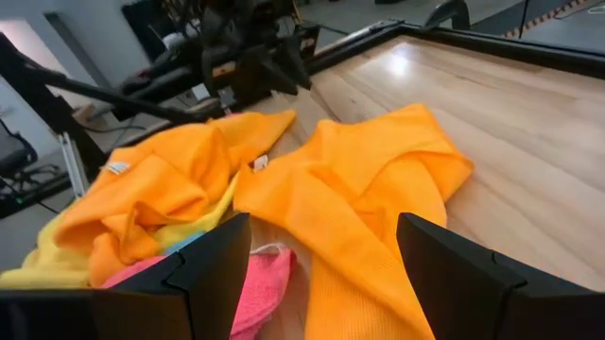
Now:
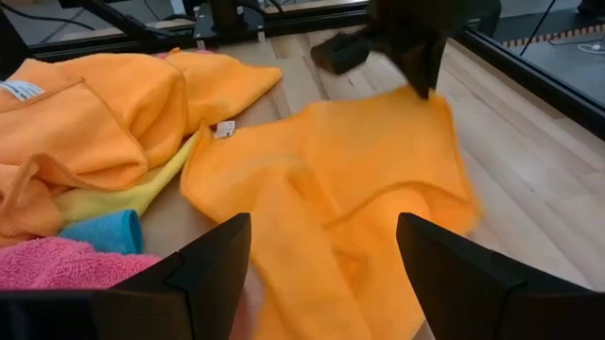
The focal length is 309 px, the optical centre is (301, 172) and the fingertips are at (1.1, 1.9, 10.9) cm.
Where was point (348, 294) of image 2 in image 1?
[373, 237]
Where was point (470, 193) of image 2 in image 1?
[456, 148]
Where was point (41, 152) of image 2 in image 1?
[138, 200]
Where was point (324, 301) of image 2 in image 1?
[354, 243]
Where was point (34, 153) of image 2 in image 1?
[134, 202]
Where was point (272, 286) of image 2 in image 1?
[315, 246]
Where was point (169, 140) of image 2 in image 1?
[220, 178]
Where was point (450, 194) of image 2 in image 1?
[439, 153]
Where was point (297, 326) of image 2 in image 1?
[338, 266]
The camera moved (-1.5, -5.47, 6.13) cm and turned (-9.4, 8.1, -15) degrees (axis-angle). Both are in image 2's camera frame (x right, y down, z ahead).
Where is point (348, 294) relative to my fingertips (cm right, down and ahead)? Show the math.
Same point in image 1: (373, 237)
Lens distortion: small
Corrected for the turn = (373, 237) rotated by (9.4, -8.1, 15) degrees = (315, 195)
Disparity in y = 195 − 294 = -99 px
Pixels from centre = 195 − 172 = 23 px
Depth = (focal length × move down − pixels from centre × move ahead) / disparity = (309 × (-5.47) − 23 × 6.13) / (-99) = (-1690.23 − 140.99) / (-99) = -1831.22 / (-99) = 18.5 cm
Right of the camera = (x − centre x) × depth / focal length = (348 − 301) × 18.5 / 309 = 2.8 cm
Down from the camera = (y − centre y) × depth / focal length = (294 − 172) × 18.5 / 309 = 7.3 cm
Offset = (right, down, depth) − fingertips = (2.8, 7.3, 18.5) − (1.1, 1.9, 10.9) = (1.7, 5.4, 7.6) cm
If I closed now, would that point be between the fingertips? no
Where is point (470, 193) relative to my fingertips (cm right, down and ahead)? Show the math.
Same point in image 1: (456, 148)
Lens distortion: small
Corrected for the turn = (456, 148) rotated by (9.4, -8.1, 15) degrees = (414, 134)
Disparity in y = 134 − 193 = -59 px
Pixels from centre = 134 − 172 = -38 px
Depth = (focal length × move down − pixels from centre × move ahead) / disparity = (309 × (-5.47) − (-38) × 6.13) / (-59) = (-1690.23 − (-232.94)) / (-59) = -1457.29 / (-59) = 24.7 cm
Right of the camera ≈ 13.7 cm
Down from the camera ≈ 1.7 cm
Offset = (right, down, depth) − fingertips = (13.7, 1.7, 24.7) − (1.1, 1.9, 10.9) = (12.6, -0.2, 13.8) cm
If I closed now, would that point be between the fingertips? no
